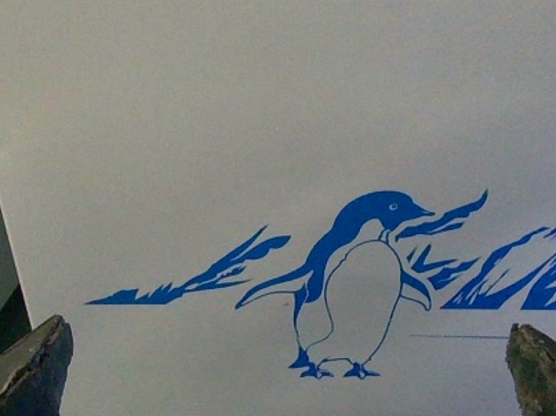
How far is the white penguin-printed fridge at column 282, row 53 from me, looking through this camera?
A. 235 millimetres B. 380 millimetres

A

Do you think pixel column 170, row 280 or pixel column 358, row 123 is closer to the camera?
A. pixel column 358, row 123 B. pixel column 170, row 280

A

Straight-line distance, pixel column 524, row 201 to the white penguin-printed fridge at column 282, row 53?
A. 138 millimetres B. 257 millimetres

A

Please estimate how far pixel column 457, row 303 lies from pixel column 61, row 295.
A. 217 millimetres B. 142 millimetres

A

